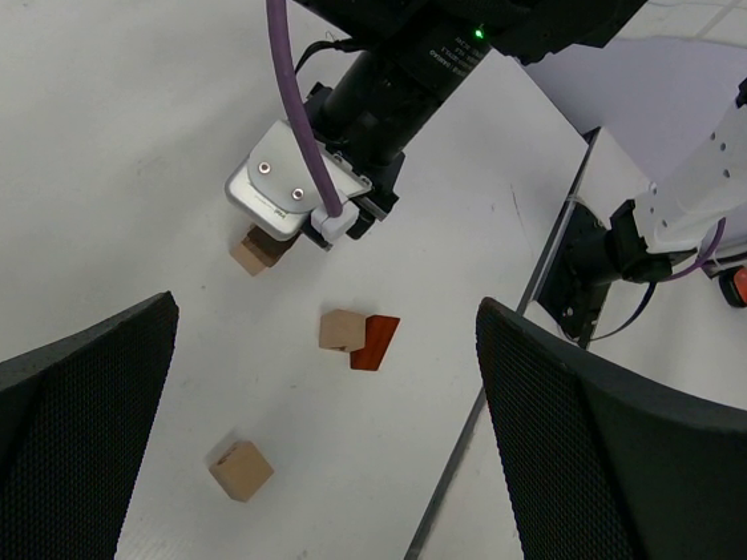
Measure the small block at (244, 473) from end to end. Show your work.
Real span: about 3.5 cm
Edges: (225, 453), (258, 489)
Span in the image = sqrt((258 - 225)^2 + (489 - 453)^2) = 49 px
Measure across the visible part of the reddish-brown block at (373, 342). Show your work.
Real span: about 5.6 cm
Edges: (361, 370), (385, 316)
Span in the image = sqrt((385 - 361)^2 + (370 - 316)^2) = 59 px
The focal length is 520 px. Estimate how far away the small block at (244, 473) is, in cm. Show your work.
Depth = focal length * real span / span in the image = 520 * 3.5 / 49 = 37.1 cm
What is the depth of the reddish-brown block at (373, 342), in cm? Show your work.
Depth = focal length * real span / span in the image = 520 * 5.6 / 59 = 49.4 cm
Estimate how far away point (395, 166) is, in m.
0.34
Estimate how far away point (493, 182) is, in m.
0.66
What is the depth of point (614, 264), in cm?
61.7
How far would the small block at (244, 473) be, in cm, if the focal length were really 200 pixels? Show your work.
Depth = focal length * real span / span in the image = 200 * 3.5 / 49 = 14.3 cm
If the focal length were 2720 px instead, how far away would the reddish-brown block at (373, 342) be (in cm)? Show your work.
Depth = focal length * real span / span in the image = 2720 * 5.6 / 59 = 258.2 cm
